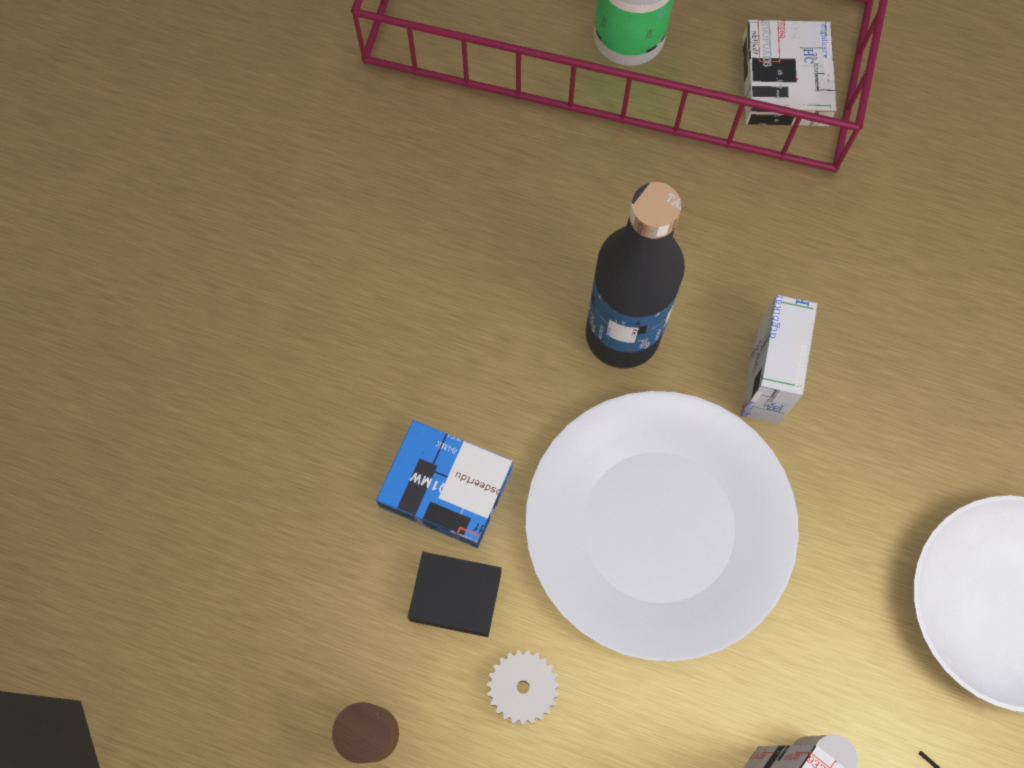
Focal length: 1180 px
Question: The bottle at (636, 280) — depth?
Answer: about 30.7 in

Question: If I drew a straight line from the cylinder at (365, 733) to the bottle at (636, 280), how long would it be?
Answer: about 13.9 in

Question: Depth to the cylinder at (365, 733), please.
Answer: about 31.2 in

Question: I'm checking: the box at (779, 359) further than 20 in from the camera?
Answer: yes

Question: does the surface at (766, 89) exceed 48 in in distance from the camera
Answer: no

